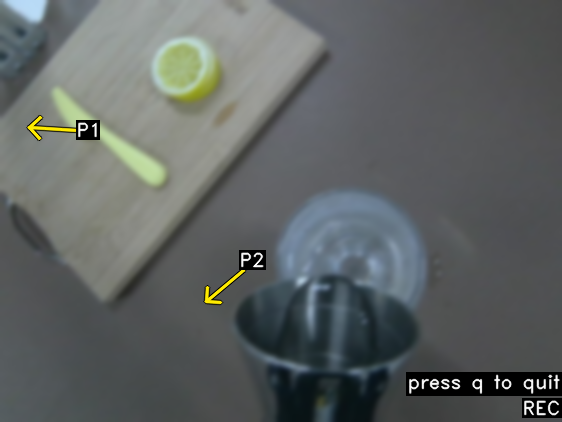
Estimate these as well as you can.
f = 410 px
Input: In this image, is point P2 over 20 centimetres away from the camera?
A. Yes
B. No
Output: A. Yes
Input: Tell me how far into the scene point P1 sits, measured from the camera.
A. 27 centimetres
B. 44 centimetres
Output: B. 44 centimetres
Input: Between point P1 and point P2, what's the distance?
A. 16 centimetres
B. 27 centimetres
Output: B. 27 centimetres
